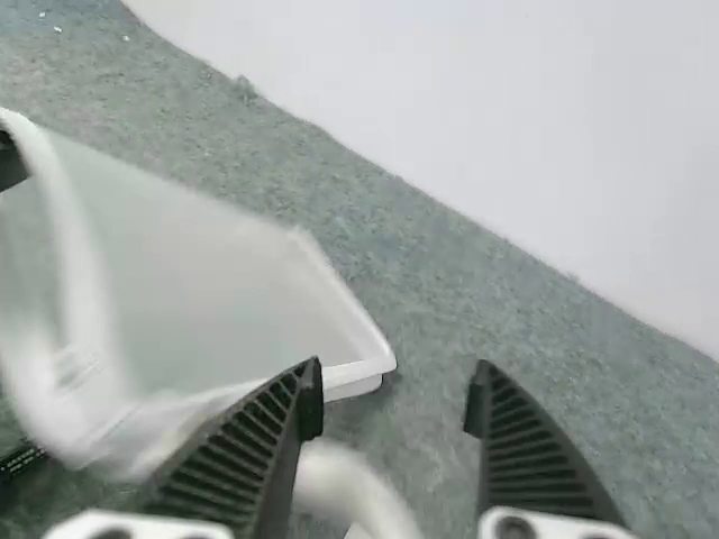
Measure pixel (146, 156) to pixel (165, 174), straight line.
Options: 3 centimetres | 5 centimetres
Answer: 3 centimetres
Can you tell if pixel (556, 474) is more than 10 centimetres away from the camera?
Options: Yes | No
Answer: No
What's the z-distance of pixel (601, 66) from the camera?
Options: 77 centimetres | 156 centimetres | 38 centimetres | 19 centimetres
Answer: 38 centimetres
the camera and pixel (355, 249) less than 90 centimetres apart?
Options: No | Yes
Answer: Yes
